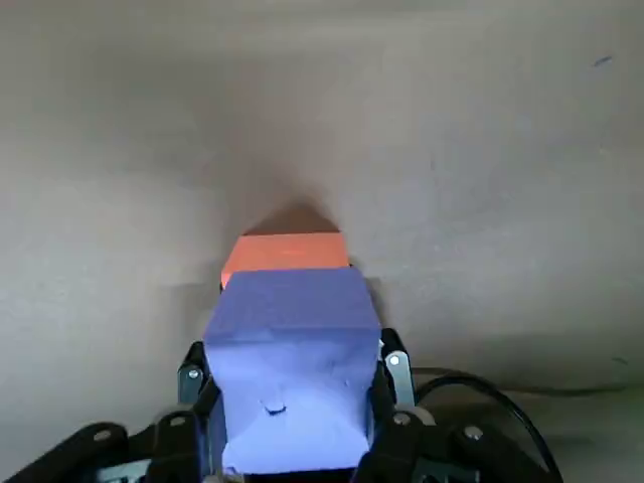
the purple block seen at (292, 361)-the spot at pixel (531, 153) closer to camera: The purple block seen at (292, 361).
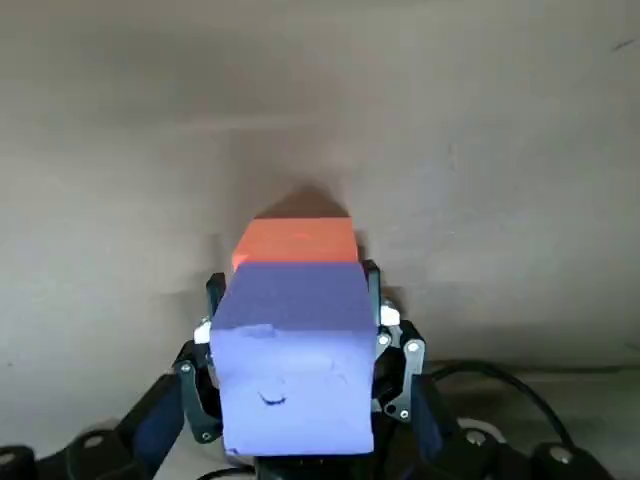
the spot at pixel (192, 239)-the orange block seen at (296, 241) closer to camera: The orange block seen at (296, 241).
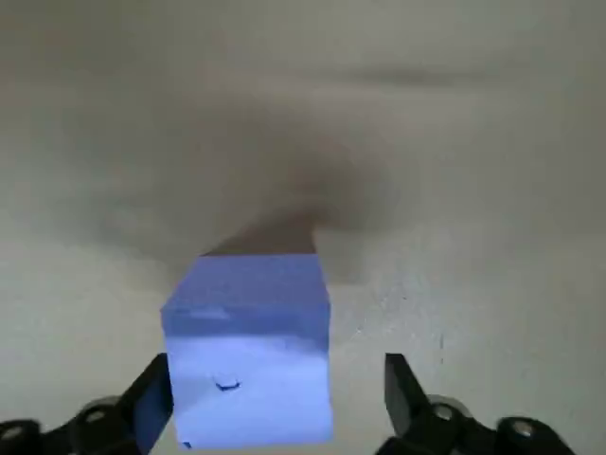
the purple block seen at (251, 351)-the spot at pixel (529, 76) closer to camera: The purple block seen at (251, 351).
